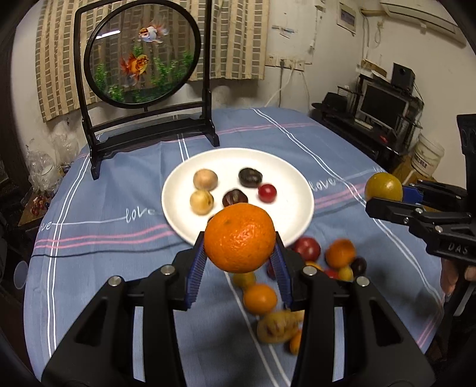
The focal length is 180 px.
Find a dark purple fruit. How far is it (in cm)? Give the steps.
Location: (233, 196)
Edge pixels: (222, 199), (245, 195)
Size in pixels = √((245 - 222)² + (199 - 195)²) = 23 px
Real size ≈ 3.8 cm
Distance = focal length × real size / size in pixels = 180 × 3.8 / 23 = 29.7 cm
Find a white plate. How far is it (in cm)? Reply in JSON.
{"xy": [291, 210], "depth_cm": 30.3}
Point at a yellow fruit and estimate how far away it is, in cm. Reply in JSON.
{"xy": [384, 186], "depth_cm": 11.6}
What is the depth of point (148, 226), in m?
0.26
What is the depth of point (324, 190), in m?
0.35
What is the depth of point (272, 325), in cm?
14.2
